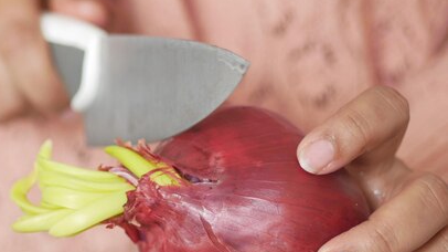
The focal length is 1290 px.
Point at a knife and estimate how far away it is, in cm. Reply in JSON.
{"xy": [138, 79], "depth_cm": 47.9}
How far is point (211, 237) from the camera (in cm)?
41.0
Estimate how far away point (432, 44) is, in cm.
50.8
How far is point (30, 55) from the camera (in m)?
0.530
